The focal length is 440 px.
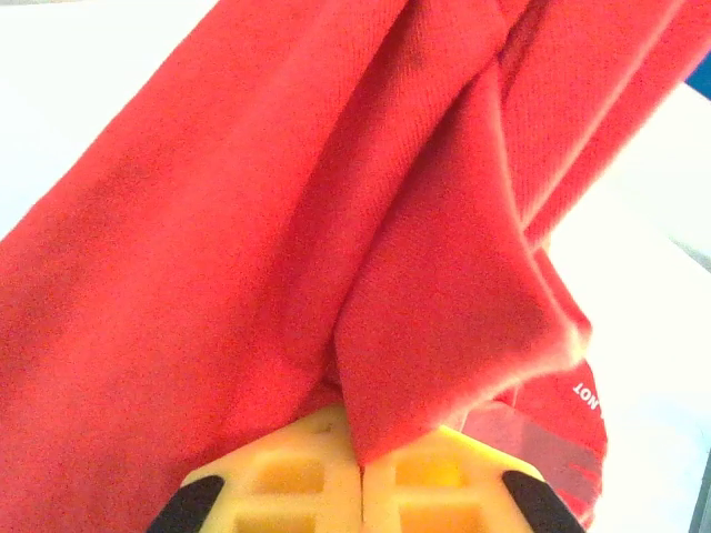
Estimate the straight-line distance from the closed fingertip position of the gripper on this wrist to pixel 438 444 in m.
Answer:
0.03

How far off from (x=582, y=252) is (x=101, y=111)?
47.7 cm

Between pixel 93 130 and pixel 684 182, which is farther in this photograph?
pixel 684 182

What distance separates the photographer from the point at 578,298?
41.5 cm

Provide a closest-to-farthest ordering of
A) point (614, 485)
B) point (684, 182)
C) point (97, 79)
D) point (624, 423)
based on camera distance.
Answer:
1. point (614, 485)
2. point (624, 423)
3. point (97, 79)
4. point (684, 182)

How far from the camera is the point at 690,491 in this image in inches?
12.86

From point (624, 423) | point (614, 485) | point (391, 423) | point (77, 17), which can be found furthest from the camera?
point (77, 17)

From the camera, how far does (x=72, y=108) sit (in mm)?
352

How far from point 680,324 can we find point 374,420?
0.50 metres

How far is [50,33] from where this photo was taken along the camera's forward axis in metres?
0.39

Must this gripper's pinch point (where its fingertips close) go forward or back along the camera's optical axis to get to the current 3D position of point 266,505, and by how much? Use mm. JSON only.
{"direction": "back", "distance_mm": 35}

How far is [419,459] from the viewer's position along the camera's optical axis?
0.07 m

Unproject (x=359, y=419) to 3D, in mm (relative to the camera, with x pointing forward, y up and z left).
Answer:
(68, -24, 0)

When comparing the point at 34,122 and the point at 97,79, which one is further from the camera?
the point at 97,79

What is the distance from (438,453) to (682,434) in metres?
0.40

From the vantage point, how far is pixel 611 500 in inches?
11.86

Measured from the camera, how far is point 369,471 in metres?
0.07

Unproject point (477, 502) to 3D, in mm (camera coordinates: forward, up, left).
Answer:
(58, -32, -16)

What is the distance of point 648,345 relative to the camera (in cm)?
40.7

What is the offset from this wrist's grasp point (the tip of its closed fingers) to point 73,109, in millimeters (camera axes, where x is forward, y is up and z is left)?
(258, 162, 231)

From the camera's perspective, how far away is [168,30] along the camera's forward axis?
0.46m

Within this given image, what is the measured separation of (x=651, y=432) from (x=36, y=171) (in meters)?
0.51

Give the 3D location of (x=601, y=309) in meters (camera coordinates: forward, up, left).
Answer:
(0.417, -0.042, -0.236)

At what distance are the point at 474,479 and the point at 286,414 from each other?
3.4cm

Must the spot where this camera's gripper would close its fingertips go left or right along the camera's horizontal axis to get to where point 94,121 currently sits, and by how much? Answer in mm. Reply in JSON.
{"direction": "left", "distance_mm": 213}

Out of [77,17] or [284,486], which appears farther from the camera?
[77,17]

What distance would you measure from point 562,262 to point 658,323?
0.11m
